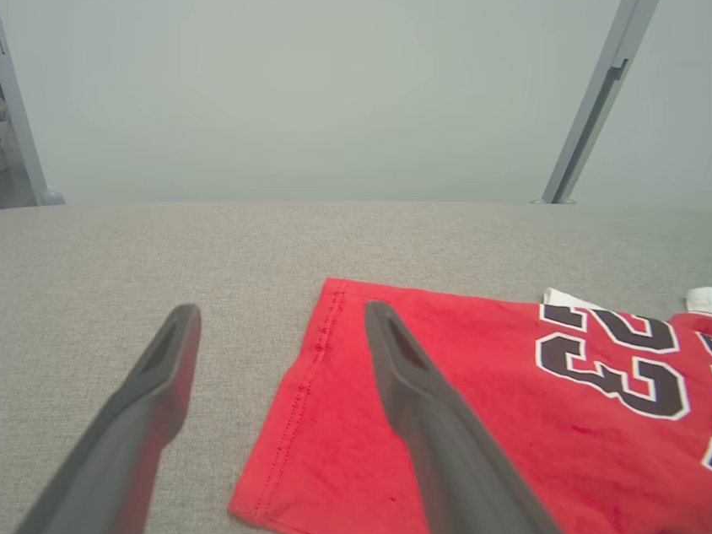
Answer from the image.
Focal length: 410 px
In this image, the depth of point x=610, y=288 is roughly 15.0 in.
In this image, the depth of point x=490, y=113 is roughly 30.8 in.
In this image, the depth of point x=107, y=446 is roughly 2.3 in.
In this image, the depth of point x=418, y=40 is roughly 27.0 in.
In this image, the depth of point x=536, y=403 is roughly 9.4 in.
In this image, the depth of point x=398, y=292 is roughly 12.0 in.
